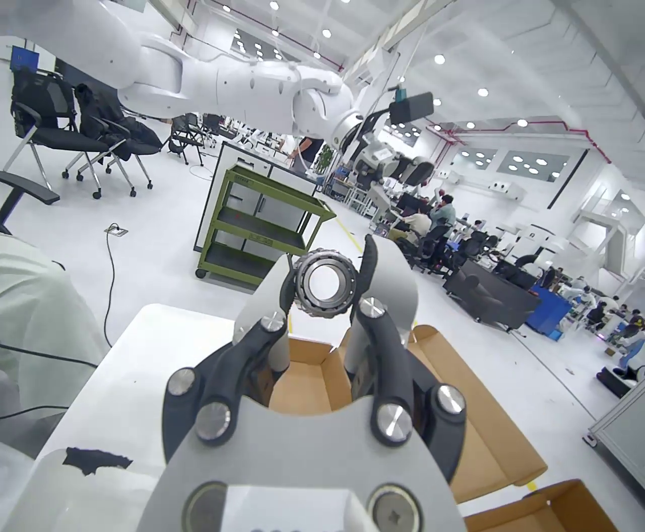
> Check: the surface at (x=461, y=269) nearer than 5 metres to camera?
Yep.
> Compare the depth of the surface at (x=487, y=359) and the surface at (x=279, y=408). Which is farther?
The surface at (x=487, y=359).
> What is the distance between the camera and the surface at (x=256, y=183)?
1.35 metres.
